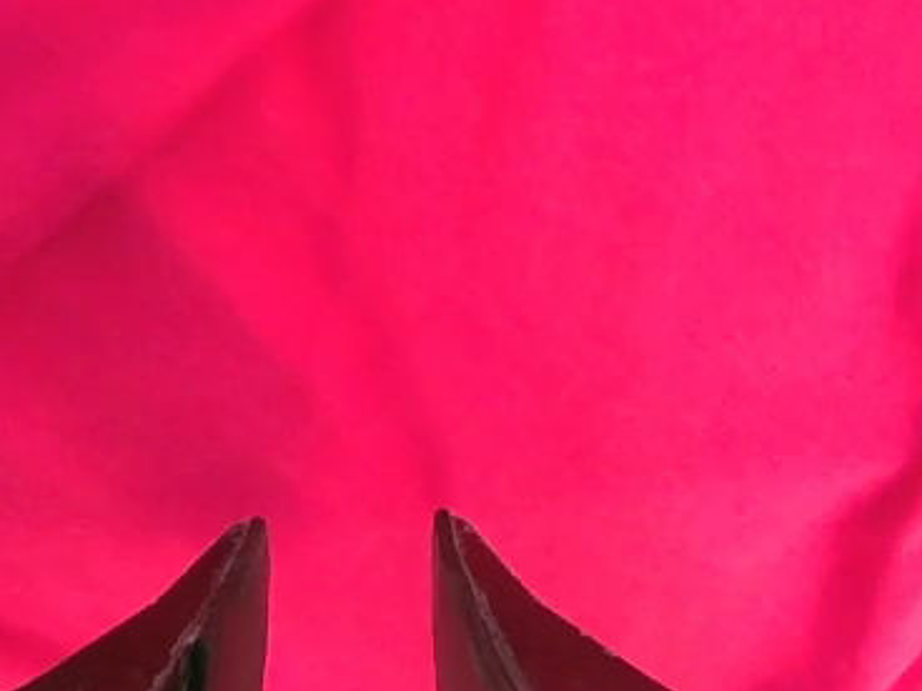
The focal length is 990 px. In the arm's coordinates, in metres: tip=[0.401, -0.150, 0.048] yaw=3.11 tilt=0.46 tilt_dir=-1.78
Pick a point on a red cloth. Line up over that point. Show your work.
Red cloth: pixel (48, 196)
Where the gripper would land: (330, 448)
Error right in the image ≈ -0.041 m
Error up in the image ≈ 0.050 m
Image right, in the arm's axes = (cos(yaw), sin(yaw)) = (cos(3.11), sin(3.11)) = (-1.000, 0.032)
Image up, in the arm's axes = (-sin(yaw), cos(yaw)) = (-0.032, -1.000)
Move = error right × image right + error up × image up = -0.041 × (-1.000, 0.032) + 0.050 × (-0.032, -1.000) = (0.039, -0.051) m
New position = tip + move = (0.401, -0.150) + (0.039, -0.051) = (0.440, -0.201) m
Length of the move = √(0.039² + (-0.051)²) = 0.064 m
Lined up before the move (within 0.02 m)? 0.064 ≥ 0.02, so no
